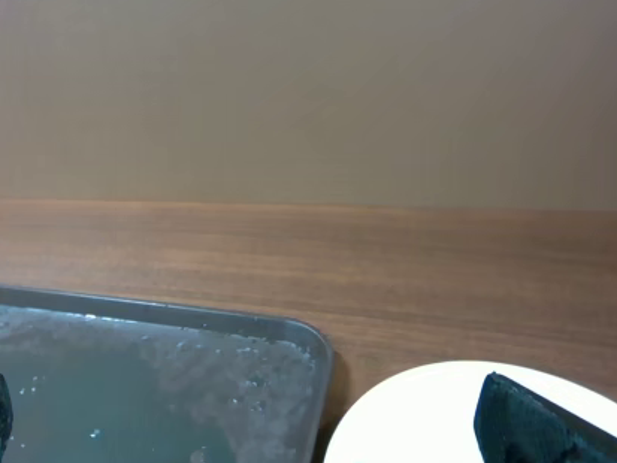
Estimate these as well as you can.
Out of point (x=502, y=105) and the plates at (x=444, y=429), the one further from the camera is point (x=502, y=105).
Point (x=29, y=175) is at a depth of 69.7 centimeters.
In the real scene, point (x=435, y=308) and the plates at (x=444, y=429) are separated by 14.1 centimeters, point to point.
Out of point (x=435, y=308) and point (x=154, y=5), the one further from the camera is point (x=154, y=5).
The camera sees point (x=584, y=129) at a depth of 54.4 centimeters.
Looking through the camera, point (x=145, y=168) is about 65.5 centimeters away.
